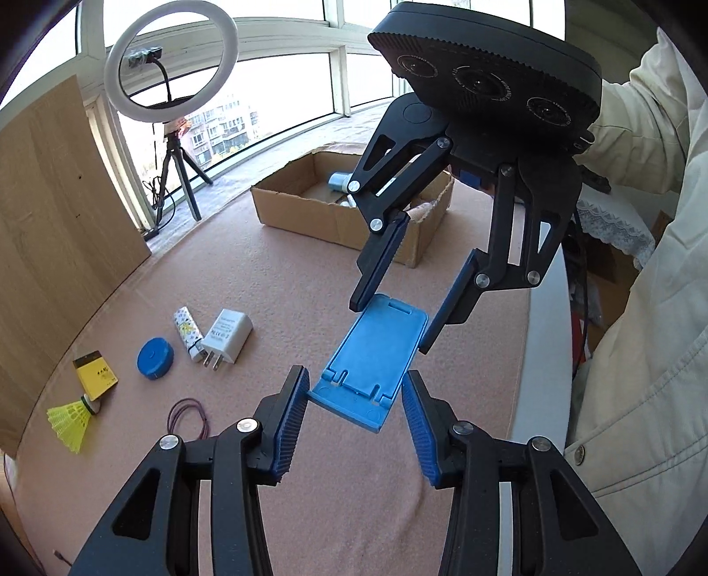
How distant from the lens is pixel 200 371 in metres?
0.235

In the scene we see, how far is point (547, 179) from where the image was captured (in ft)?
0.335

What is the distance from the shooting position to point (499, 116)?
8.2 centimetres

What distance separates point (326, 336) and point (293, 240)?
6.54 inches

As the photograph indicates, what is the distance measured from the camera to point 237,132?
2.044 ft

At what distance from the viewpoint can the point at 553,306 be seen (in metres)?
0.262

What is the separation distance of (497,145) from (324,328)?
21.4 centimetres

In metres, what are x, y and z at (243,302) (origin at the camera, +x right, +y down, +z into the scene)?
(-0.127, 0.001, 0.291)

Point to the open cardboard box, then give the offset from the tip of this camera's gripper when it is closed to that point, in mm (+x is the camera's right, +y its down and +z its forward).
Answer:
[310,208], offset (-55, -148, 186)

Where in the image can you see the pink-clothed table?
(275, 284)

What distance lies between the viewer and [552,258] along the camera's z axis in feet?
0.363

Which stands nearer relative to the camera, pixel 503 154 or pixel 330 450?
pixel 503 154

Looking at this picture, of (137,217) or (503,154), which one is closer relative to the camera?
(503,154)

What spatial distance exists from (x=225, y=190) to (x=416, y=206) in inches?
16.38

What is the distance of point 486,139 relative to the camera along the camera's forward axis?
110 mm

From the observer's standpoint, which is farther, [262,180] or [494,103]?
[262,180]

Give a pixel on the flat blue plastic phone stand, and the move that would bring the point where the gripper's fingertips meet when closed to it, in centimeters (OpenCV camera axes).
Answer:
(374,355), offset (0.9, -0.9, -0.1)

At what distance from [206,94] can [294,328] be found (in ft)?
1.535

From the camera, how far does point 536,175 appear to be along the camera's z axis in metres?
0.104

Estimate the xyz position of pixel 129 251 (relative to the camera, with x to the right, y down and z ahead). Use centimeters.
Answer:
(-39.4, -8.8, 34.7)
